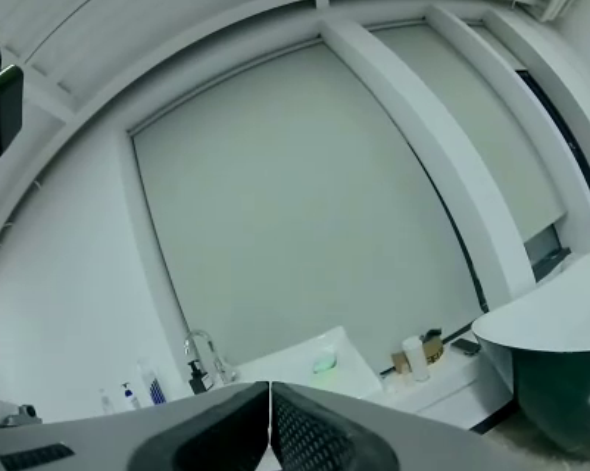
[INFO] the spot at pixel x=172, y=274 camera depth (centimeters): 111.7
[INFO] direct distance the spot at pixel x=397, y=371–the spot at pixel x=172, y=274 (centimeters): 127.8
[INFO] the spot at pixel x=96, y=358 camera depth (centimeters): 86.4
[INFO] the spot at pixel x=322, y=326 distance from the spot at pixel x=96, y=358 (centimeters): 131.4
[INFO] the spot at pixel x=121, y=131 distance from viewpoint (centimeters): 128.3
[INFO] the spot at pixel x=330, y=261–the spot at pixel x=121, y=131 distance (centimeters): 165.7
